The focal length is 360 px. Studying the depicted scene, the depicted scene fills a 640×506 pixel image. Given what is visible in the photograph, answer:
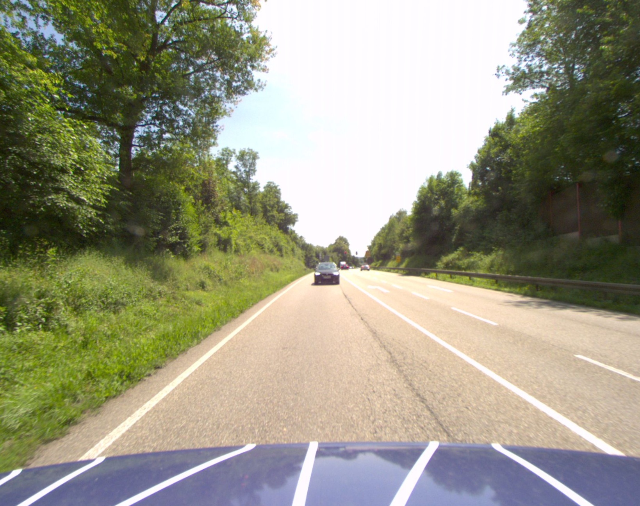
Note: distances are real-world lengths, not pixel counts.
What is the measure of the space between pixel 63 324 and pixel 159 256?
34.0 ft

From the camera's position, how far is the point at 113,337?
7.06 meters

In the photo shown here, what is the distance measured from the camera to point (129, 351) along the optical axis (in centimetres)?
623

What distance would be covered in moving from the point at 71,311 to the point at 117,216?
682cm

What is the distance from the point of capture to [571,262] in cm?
1704

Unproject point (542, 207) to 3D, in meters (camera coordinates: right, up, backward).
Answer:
(16.07, 3.27, -26.20)

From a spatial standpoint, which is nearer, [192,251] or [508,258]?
[192,251]

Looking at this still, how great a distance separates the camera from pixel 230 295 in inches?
626

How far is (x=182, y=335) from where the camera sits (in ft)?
25.8

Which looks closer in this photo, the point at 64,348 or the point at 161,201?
the point at 64,348

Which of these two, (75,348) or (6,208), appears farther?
(6,208)

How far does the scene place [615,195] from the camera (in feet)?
52.4

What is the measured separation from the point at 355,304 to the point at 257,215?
3765cm

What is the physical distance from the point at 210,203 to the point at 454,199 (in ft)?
97.7

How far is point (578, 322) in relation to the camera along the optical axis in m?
8.80

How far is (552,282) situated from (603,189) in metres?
5.47

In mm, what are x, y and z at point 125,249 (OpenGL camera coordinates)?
(-7509, 121, -13544)

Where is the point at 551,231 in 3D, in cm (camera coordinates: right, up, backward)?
(1519, 140, -2371)

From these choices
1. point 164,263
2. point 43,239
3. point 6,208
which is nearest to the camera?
point 6,208

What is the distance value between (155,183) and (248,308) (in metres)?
7.32

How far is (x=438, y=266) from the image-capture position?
120 ft

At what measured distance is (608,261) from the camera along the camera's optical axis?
15.2 m

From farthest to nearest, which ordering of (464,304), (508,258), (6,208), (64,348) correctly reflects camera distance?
(508,258) > (464,304) > (6,208) > (64,348)
